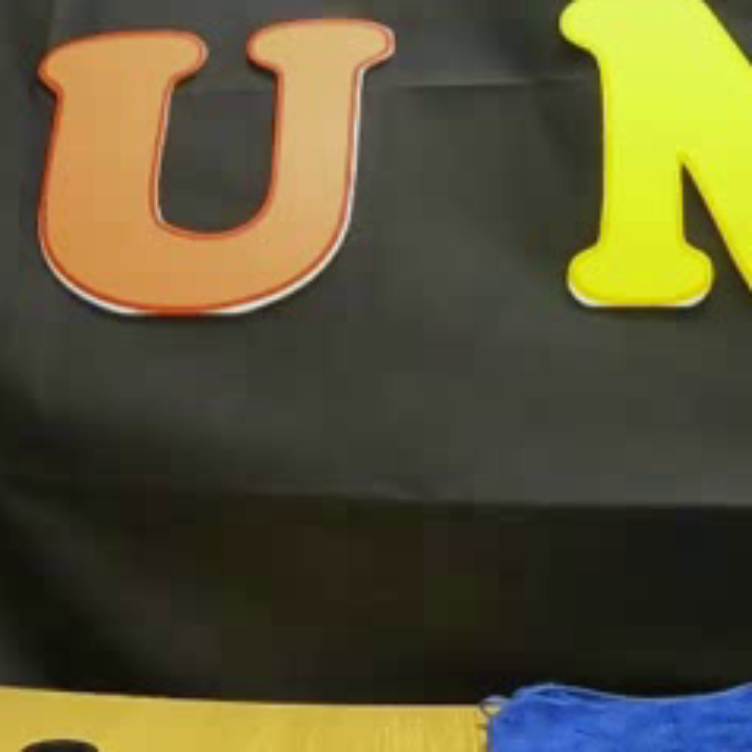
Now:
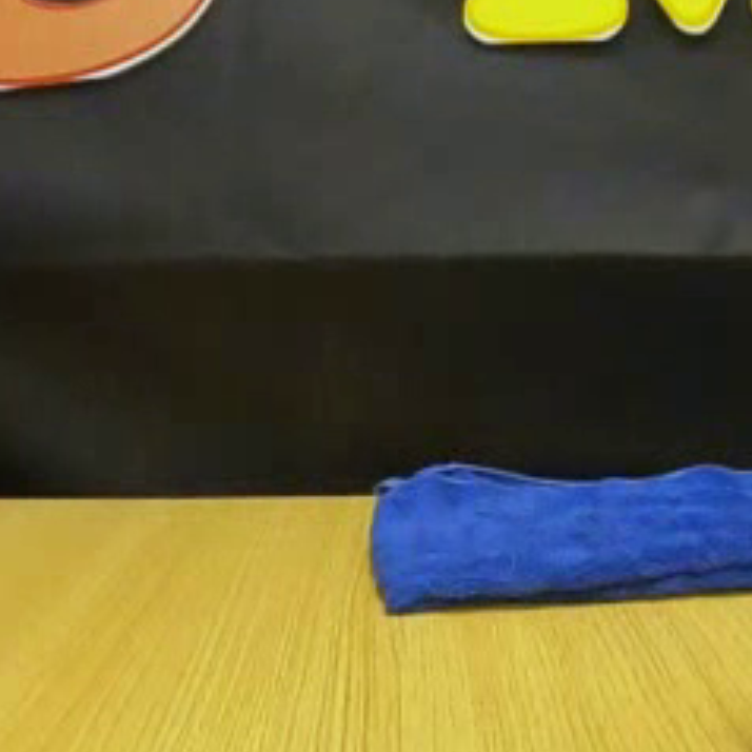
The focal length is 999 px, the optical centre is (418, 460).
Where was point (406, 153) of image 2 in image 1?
[515, 403]
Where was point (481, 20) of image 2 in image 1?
[584, 283]
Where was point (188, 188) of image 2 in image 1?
[315, 422]
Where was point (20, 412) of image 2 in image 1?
[141, 614]
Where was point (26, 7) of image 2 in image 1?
[160, 233]
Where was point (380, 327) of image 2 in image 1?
[486, 558]
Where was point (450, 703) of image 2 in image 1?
out of view
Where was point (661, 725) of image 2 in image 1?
out of view
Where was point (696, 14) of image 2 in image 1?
out of view
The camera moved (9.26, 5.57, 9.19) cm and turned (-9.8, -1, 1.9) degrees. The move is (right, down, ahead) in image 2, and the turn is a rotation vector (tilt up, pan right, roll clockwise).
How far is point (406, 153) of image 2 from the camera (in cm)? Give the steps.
Same point in image 1: (515, 403)
Lens distortion: too large to triangulate
Depth ≈ 65.0 cm
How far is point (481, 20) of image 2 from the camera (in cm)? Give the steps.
Same point in image 1: (584, 283)
Lens distortion: too large to triangulate
Depth ≈ 63.0 cm
